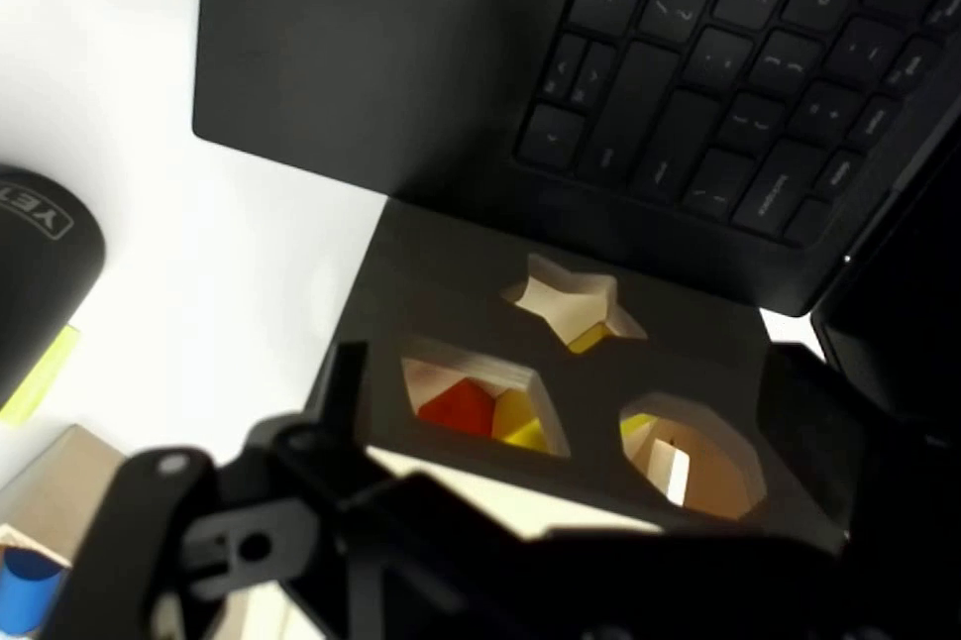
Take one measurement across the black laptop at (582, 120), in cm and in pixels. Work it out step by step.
Physical size ≈ 23.0 cm
Edge pixels: (193, 120), (954, 120)
Apparent size = 954 - 193 = 761 px
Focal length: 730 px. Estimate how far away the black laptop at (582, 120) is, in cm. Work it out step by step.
Distance = focal length * physical size / apparent size = 730 * 23.0 / 761 = 22.1 cm
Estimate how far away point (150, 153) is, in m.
0.265
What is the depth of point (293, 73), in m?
0.229
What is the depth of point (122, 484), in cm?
10.3
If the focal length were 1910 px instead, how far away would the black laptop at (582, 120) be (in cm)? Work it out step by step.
Distance = focal length * physical size / apparent size = 1910 * 23.0 / 761 = 57.7 cm
